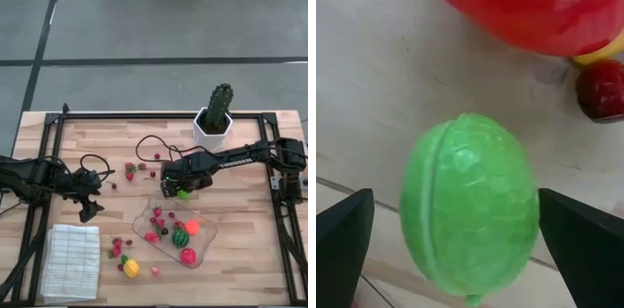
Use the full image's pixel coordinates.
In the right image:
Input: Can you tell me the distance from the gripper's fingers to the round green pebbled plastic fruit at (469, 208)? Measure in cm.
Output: 2.5
